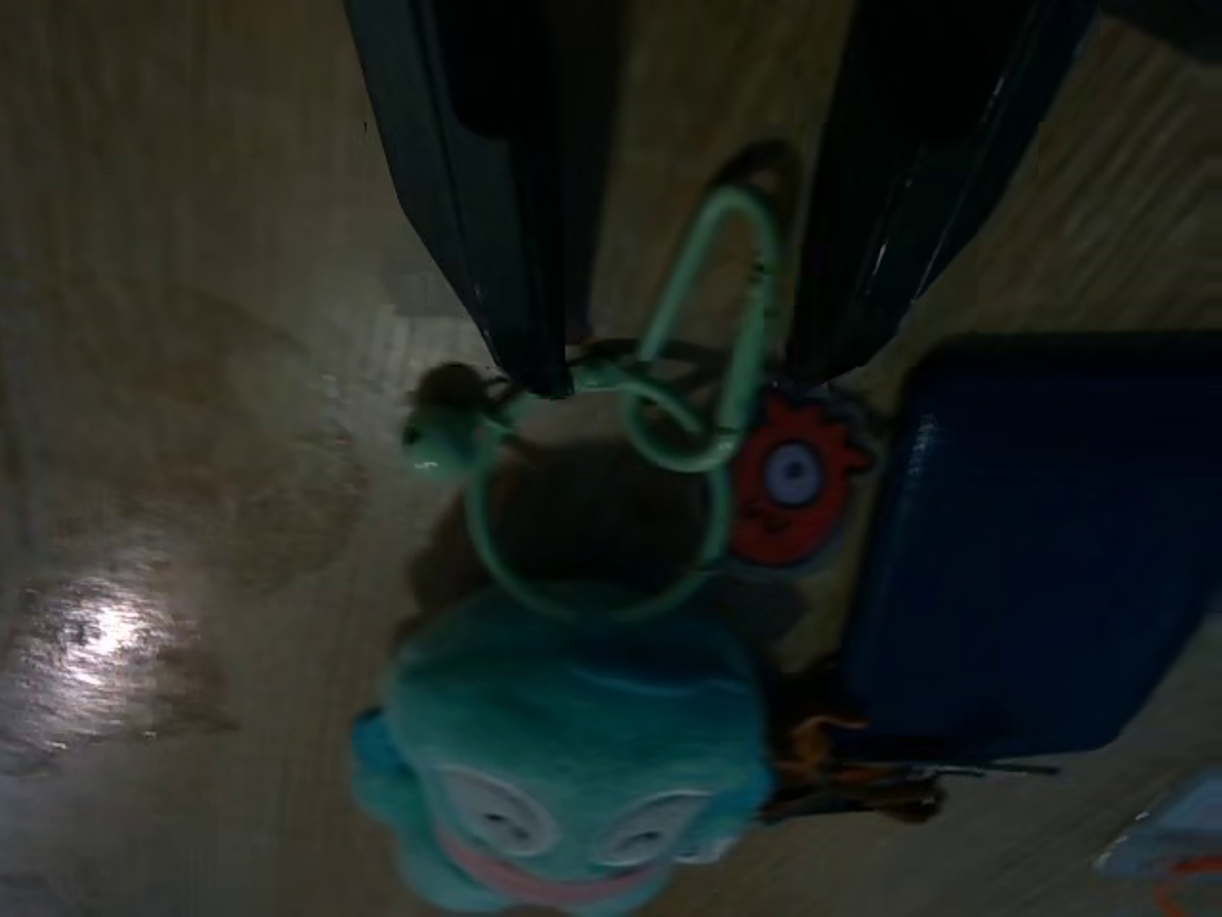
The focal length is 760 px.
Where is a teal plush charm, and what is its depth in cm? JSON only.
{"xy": [548, 763], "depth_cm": 11.3}
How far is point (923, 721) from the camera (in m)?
0.166
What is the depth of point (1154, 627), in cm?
14.9
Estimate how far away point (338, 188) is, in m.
0.097
